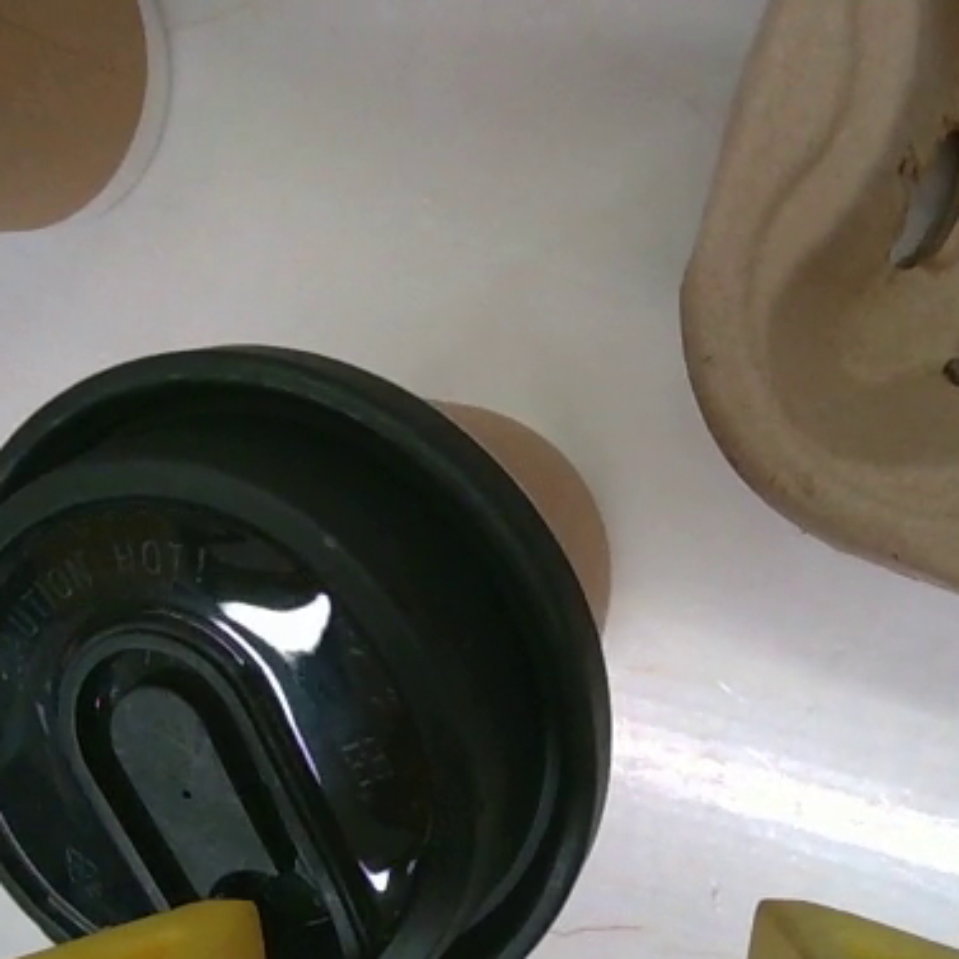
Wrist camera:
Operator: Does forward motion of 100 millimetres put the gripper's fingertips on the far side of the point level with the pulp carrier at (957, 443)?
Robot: yes
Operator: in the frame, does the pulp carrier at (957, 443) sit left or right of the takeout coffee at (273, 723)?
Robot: right
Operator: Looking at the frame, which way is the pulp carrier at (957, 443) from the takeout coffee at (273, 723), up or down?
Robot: up
